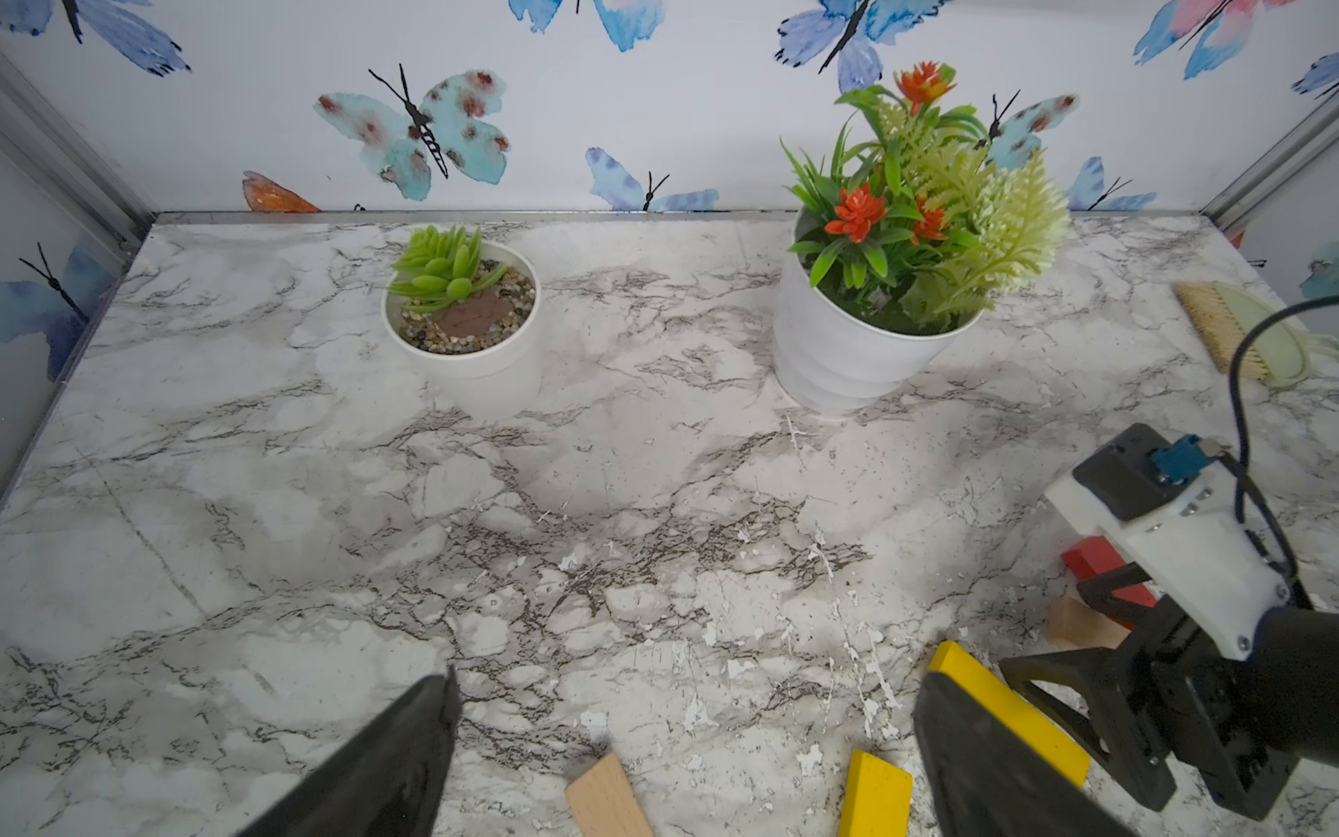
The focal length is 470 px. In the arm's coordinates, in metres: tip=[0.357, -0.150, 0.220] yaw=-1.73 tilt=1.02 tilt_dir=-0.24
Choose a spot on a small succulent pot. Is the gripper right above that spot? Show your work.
Small succulent pot: pixel (464, 312)
Spot straight below the gripper: (631, 715)
Error right in the picture ≈ -0.115 m
Error up in the picture ≈ 0.196 m
Picture right, in the arm's axes = (cos(yaw), sin(yaw)) = (cos(-1.73), sin(-1.73)) = (-0.159, -0.987)
Picture up, in the arm's axes = (-sin(yaw), cos(yaw)) = (0.987, -0.159)
Move = error right * picture right + error up * picture up = -0.115 * (-0.159, -0.987) + 0.196 * (0.987, -0.159) = (0.212, 0.082) m
New position = tip + move = (0.357, -0.150) + (0.212, 0.082) = (0.569, -0.068) m
Length of the move = sqrt(0.212^2 + 0.082^2) = 0.227 m
Lined up (within 0.02 m)? 0.227 >= 0.02, so no
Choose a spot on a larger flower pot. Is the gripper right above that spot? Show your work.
Larger flower pot: pixel (855, 347)
Spot straight below the gripper: (631, 715)
Error right in the picture ≈ 0.124 m
Error up in the picture ≈ 0.181 m
Picture right, in the arm's axes = (cos(yaw), sin(yaw)) = (cos(-1.73), sin(-1.73)) = (-0.159, -0.987)
Picture up, in the arm's axes = (-sin(yaw), cos(yaw)) = (0.987, -0.159)
Move = error right * picture right + error up * picture up = 0.124 * (-0.159, -0.987) + 0.181 * (0.987, -0.159) = (0.159, -0.151) m
New position = tip + move = (0.357, -0.150) + (0.159, -0.151) = (0.516, -0.301) m
Length of the move = sqrt(0.159^2 + (-0.151)^2) = 0.219 m
Lined up (within 0.02 m)? 0.219 >= 0.02, so no
